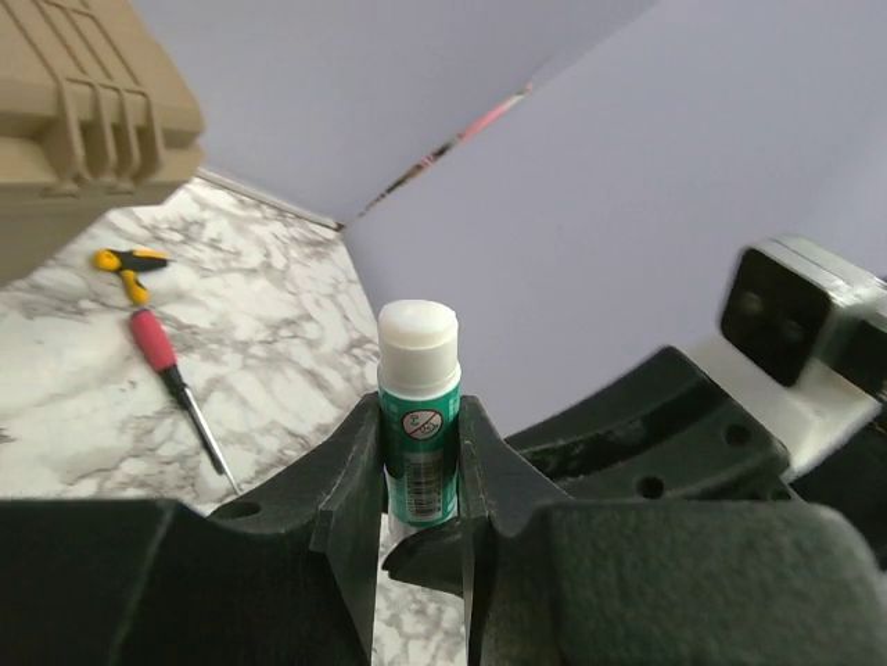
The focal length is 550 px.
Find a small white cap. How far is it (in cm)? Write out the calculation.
Position in the image: (417, 329)
Opposite edges: (419, 300), (419, 397)
Apparent span = 397 - 300 = 97 px
True span ≈ 2.2 cm
Distance = focal length · true span / apparent span = 550 · 2.2 / 97 = 12.5 cm
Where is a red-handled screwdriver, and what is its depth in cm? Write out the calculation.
Position in the image: (148, 333)
Opposite edges: (138, 313), (218, 472)
Apparent span = √((218 - 138)² + (472 - 313)²) = 178 px
True span ≈ 15.8 cm
Distance = focal length · true span / apparent span = 550 · 15.8 / 178 = 48.8 cm
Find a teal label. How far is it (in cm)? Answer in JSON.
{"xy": [420, 430], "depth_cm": 13.0}
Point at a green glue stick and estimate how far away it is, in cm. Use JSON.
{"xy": [420, 371], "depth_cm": 12.0}
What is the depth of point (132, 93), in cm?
29.5
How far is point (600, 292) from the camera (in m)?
0.782
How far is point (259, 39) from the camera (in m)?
0.581
